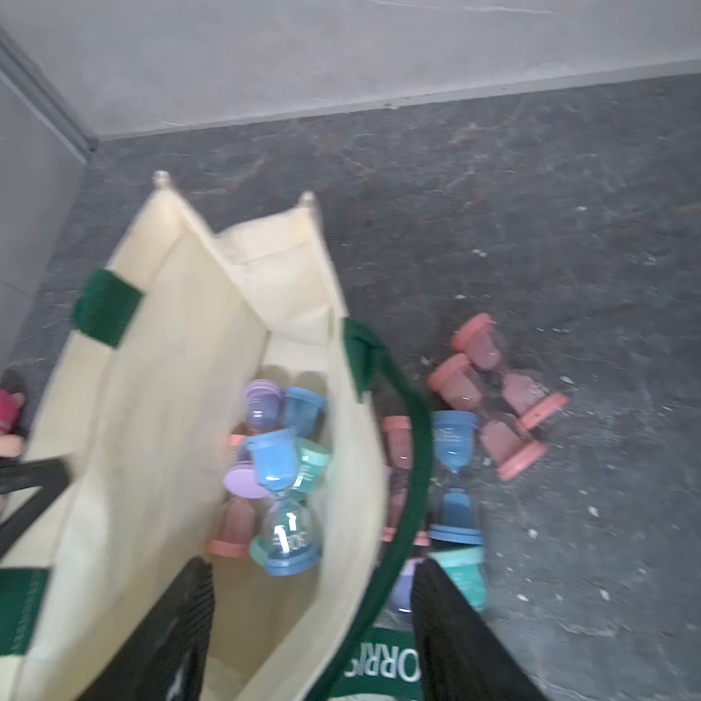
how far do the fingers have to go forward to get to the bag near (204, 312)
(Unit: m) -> 0.222 m
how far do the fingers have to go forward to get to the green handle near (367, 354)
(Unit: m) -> 0.113 m
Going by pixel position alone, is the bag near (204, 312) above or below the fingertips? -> above
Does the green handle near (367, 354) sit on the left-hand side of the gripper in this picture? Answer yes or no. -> no
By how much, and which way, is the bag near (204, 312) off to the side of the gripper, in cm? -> left: 9.3 cm
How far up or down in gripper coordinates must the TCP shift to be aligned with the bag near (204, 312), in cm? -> down: 2.3 cm
